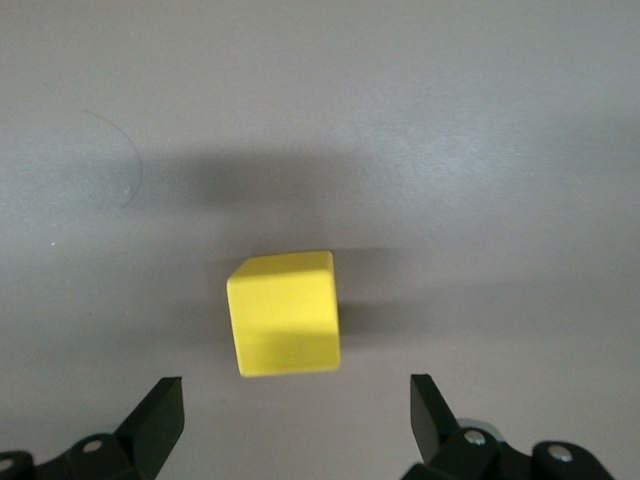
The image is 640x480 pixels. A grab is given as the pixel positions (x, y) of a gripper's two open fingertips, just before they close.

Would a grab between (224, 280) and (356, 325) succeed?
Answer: Yes

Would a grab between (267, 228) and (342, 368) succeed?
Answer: Yes

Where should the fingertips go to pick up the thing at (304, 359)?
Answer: [[226, 310], [358, 298]]

